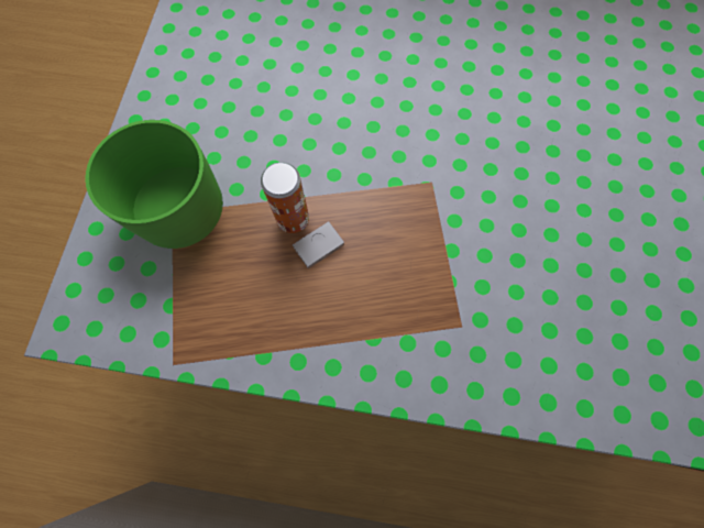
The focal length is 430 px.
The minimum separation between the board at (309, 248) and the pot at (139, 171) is 12.9 cm.
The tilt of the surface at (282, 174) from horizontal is 0°.
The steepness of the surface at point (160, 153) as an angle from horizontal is 86°.
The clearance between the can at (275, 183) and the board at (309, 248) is 1.5 cm.
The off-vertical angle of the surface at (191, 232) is 4°.
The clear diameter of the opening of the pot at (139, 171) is 15.0 cm.
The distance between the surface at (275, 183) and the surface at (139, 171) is 26.8 cm.
